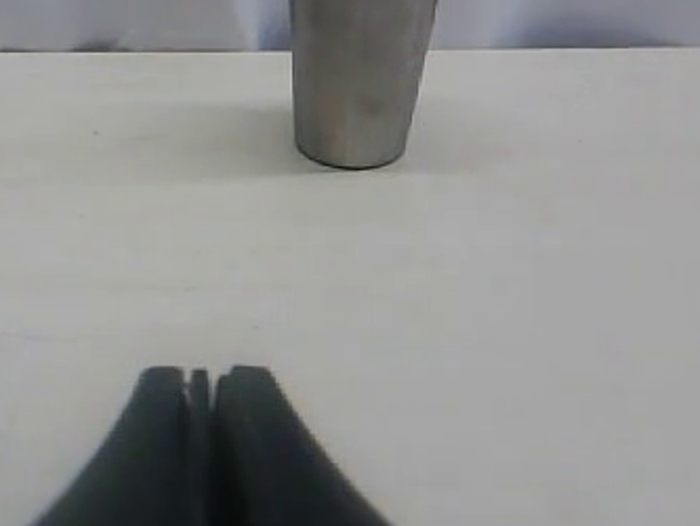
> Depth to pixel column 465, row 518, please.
361 mm.
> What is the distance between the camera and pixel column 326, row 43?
510 mm.
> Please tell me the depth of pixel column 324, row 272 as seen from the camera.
473 mm.
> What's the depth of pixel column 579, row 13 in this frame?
704 mm.
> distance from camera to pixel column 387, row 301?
459 mm.
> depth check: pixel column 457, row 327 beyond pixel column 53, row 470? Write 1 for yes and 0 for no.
1
